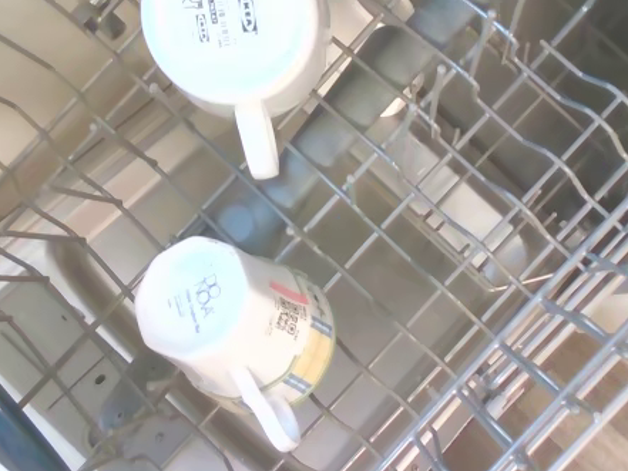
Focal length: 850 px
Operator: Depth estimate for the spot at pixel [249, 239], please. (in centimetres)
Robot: 51.7cm.
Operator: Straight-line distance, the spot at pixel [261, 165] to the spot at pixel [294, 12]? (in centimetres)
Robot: 9.0cm.
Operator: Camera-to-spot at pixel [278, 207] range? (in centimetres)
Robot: 51.6cm.
